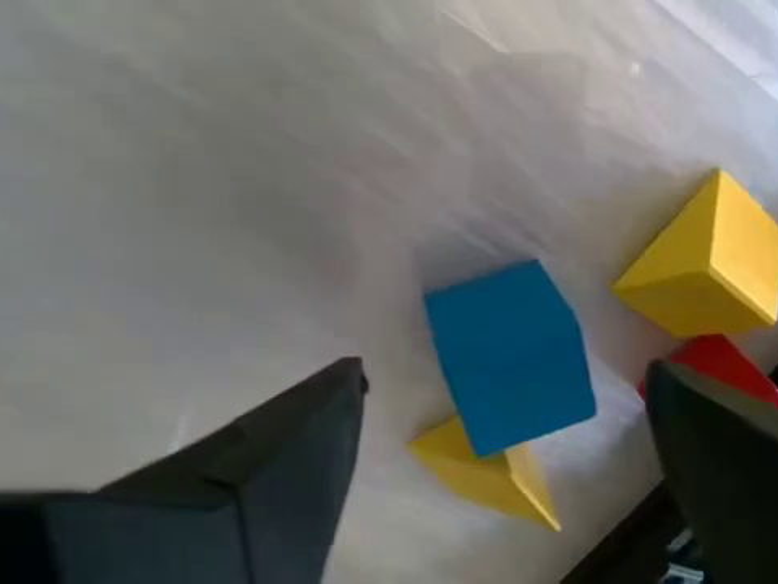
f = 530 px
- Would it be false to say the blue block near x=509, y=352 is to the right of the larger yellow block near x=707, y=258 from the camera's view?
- Yes.
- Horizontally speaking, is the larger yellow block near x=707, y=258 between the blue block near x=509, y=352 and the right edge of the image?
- Yes.
